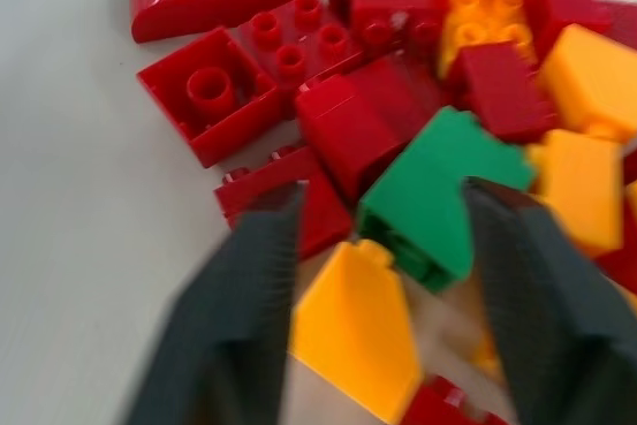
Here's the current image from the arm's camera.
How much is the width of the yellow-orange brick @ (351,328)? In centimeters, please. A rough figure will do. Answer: Probably around 3 cm.
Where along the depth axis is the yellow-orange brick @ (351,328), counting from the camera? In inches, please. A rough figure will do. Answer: Roughly 4 in.
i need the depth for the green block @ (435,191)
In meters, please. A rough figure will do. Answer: Its depth is about 0.12 m.
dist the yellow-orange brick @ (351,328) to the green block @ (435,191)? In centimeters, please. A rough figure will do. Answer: Straight line: 4 cm.
